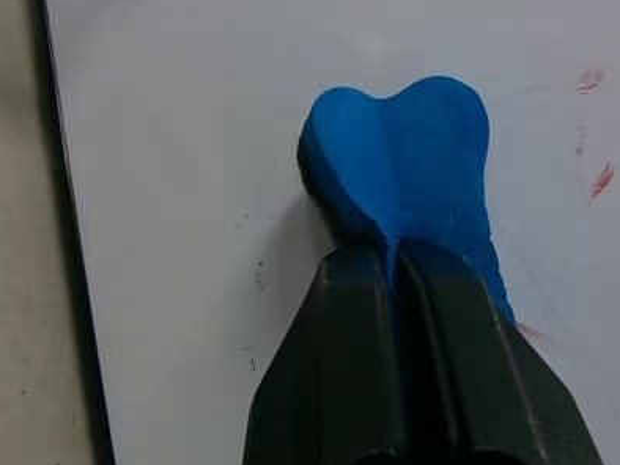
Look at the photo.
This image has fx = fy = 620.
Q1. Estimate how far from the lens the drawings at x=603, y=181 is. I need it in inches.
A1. about 4.3 in

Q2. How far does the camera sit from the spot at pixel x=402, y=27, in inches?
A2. about 5.1 in

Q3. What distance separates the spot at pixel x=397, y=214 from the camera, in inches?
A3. about 4.1 in

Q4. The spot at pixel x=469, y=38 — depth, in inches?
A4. about 4.8 in

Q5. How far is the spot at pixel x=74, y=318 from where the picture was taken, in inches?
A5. about 5.7 in

